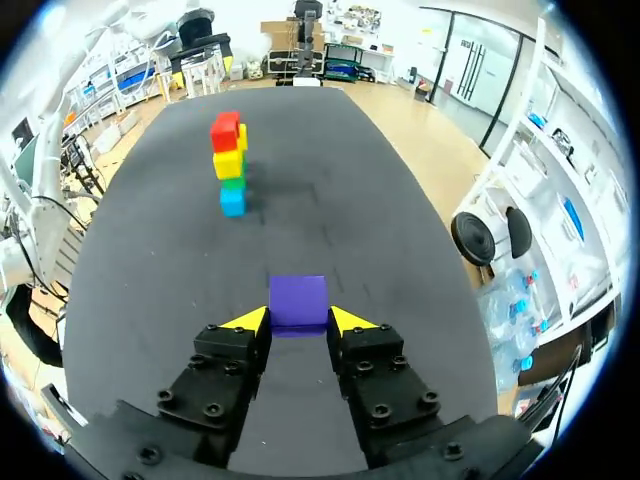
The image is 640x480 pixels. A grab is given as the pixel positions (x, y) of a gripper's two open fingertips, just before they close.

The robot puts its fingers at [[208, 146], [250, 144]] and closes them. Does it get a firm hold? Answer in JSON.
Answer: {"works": true}

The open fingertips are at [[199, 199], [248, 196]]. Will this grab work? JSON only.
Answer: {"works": false, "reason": "misses"}

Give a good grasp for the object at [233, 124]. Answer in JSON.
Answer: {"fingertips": [[210, 144], [247, 140]]}

